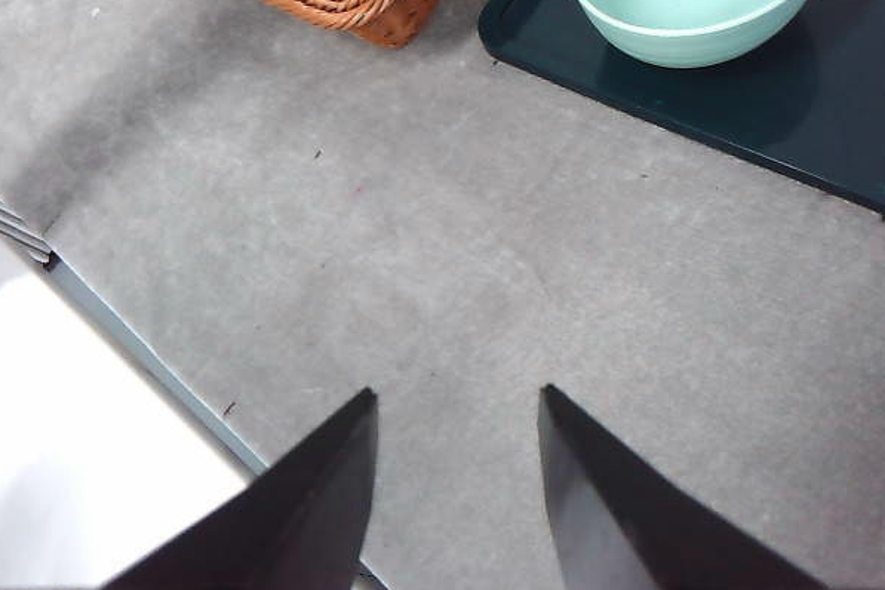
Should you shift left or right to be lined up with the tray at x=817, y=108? Right
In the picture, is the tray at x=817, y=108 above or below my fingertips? Above
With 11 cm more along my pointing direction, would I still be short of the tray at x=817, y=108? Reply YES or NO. YES
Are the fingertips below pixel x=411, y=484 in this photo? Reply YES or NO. NO
